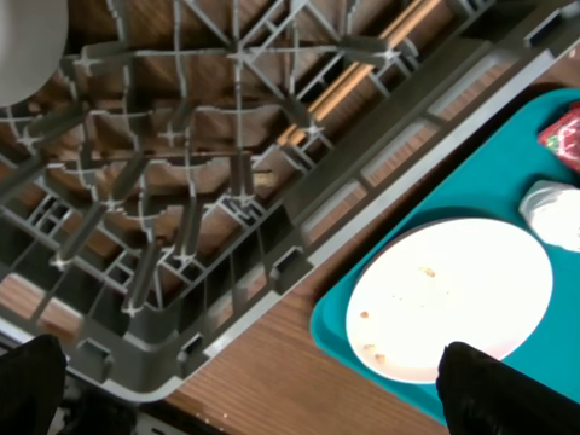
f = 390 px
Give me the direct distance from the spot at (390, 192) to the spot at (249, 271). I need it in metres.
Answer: About 0.112 m.
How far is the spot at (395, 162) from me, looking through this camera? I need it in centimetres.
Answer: The camera is 24.4 cm from the spot at (395, 162).
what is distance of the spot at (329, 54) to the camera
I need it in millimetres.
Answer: 268 mm.
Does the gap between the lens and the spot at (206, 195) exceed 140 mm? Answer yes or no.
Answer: Yes
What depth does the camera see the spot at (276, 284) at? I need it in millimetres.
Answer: Roughly 240 mm.
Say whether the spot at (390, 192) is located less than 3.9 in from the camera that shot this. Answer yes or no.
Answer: No
